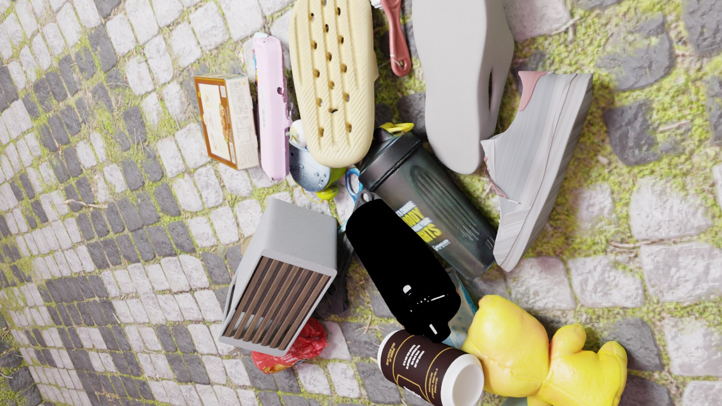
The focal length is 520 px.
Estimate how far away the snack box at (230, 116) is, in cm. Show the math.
Opposite edges: (221, 74), (237, 170)
Real size across the line of sight ≈ 15.9 cm
Apparent size = √((237 − 221)² + (170 − 74)²) = 97 px
Distance from the camera = focal length × real size / apparent size = 520 × 15.9 / 97 = 85.2 cm
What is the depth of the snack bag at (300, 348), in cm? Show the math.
Opposite edges: (258, 368), (325, 330)
Real size across the line of sight ≈ 14.3 cm
Apparent size = √((325 − 258)² + (368 − 330)²) = 77 px
Distance from the camera = focal length × real size / apparent size = 520 × 14.3 / 77 = 96.6 cm
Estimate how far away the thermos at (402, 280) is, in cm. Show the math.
Opposite edges: (356, 208), (448, 336)
Real size across the line of sight ≈ 20.7 cm
Apparent size = √((448 − 356)² + (336 − 208)²) = 158 px
Distance from the camera = focal length × real size / apparent size = 520 × 20.7 / 158 = 68.1 cm
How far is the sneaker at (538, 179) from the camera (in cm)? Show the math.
Opposite edges: (577, 73), (505, 271)
Real size across the line of sight ≈ 23.8 cm
Apparent size = √((577 − 505)² + (271 − 73)²) = 211 px
Distance from the camera = focal length × real size / apparent size = 520 × 23.8 / 211 = 58.7 cm
